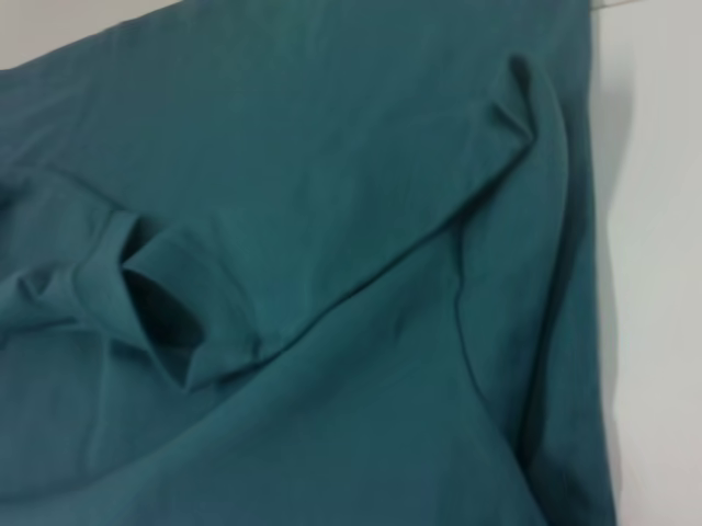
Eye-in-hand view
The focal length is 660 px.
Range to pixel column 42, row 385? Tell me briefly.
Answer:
It's about 38.0 cm away.
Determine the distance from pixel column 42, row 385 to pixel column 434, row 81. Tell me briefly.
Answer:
roughly 27.7 cm
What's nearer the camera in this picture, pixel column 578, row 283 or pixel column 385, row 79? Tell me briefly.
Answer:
Pixel column 578, row 283.
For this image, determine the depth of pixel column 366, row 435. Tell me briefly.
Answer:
Approximately 27.4 cm.
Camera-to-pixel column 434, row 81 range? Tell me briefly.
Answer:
Somewhere near 35.8 cm.
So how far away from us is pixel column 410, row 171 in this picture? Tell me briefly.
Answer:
About 33.2 cm.
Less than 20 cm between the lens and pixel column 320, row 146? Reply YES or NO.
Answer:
NO.
